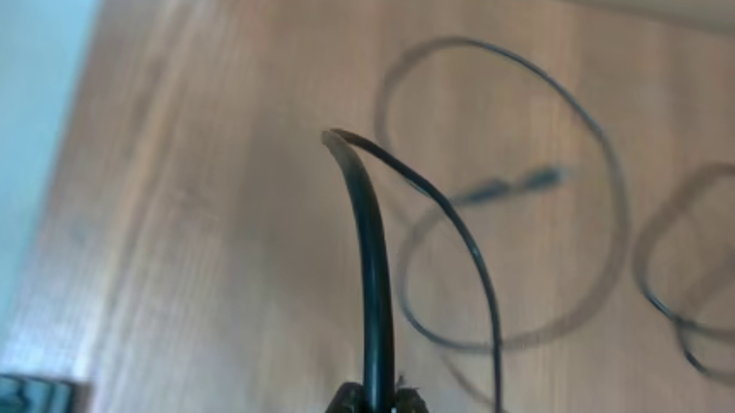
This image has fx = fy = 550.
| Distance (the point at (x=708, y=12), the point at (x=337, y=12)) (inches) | 14.3 |
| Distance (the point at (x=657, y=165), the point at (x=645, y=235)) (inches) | 2.8 |
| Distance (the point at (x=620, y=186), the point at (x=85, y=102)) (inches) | 18.3 |
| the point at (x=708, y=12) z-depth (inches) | 21.0 |
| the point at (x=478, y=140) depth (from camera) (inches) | 19.2 |
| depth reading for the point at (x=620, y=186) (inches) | 19.6 |
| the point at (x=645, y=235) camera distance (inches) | 19.2 |
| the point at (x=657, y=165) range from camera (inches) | 20.0 |
